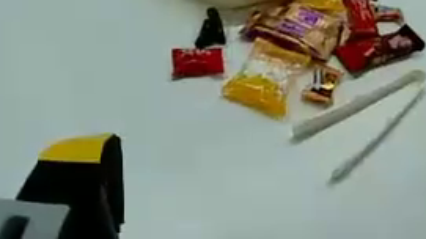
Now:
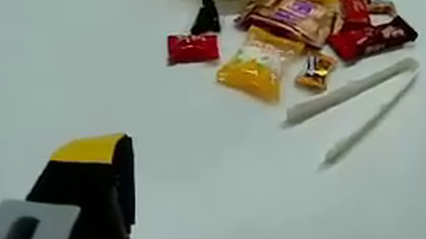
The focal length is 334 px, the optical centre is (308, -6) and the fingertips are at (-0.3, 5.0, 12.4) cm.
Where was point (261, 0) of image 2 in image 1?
[267, 10]
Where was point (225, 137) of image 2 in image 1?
[231, 154]
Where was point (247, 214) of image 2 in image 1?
[253, 232]
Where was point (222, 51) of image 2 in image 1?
[227, 64]
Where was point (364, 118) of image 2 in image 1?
[370, 134]
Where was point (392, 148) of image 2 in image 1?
[398, 164]
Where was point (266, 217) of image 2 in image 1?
[272, 235]
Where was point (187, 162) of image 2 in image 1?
[193, 179]
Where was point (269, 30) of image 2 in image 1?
[275, 42]
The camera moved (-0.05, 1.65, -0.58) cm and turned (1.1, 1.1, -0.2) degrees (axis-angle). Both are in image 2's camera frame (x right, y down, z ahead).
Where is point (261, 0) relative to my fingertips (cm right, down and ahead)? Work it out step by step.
In image 1: (267, 10)
Lens distortion: small
With the camera's turn undone = (267, 10) rotated by (-1.1, -1.1, 0.2) degrees = (260, 16)
Parallax in y = 16 - 0 = 16 px
Pixels from centre = 16 - (-6) = 22 px
Depth = (focal length × move down - pixels from centre × move ahead) / parallax = (334 × 1.65 - 22 × (-0.58)) / 16 = (551.1 - (-12.76)) / 16 = 563.86 / 16 = 35.2 cm
Right of the camera = (x - centre x) × depth / focal length = (261 - 308) × 35.2 / 334 = -5.0 cm
Down from the camera = (y - centre y) × depth / focal length = (0 - (-6)) × 35.2 / 334 = 0.6 cm
Offset = (right, down, depth) - fingertips = (-5.0, 0.6, 35.2) - (-0.3, 5.0, 12.4) = (-4.7, -4.4, 22.8) cm
Between the fingers? no
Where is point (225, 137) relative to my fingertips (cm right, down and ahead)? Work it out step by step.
In image 1: (231, 154)
Lens distortion: too large to triangulate
Depth by eye ≈ 21.3 cm
Right of the camera ≈ -5.8 cm
Down from the camera ≈ 10.0 cm
Offset = (right, down, depth) - fingertips = (-5.8, 10.0, 21.3) - (-0.3, 5.0, 12.4) = (-5.5, 5.0, 8.9) cm
Between the fingers? no
